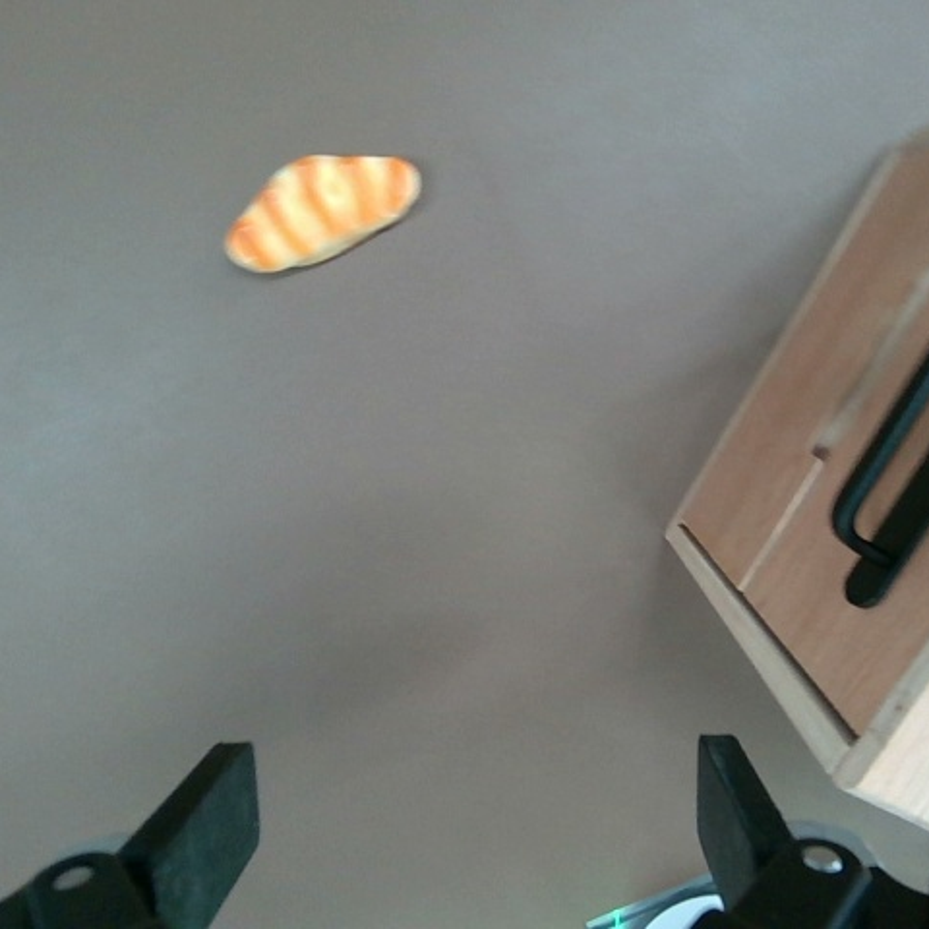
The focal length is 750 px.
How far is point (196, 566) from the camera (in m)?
0.586
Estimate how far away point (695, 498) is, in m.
0.560
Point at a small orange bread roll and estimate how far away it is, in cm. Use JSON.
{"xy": [322, 204], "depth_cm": 51.1}
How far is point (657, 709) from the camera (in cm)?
62.8
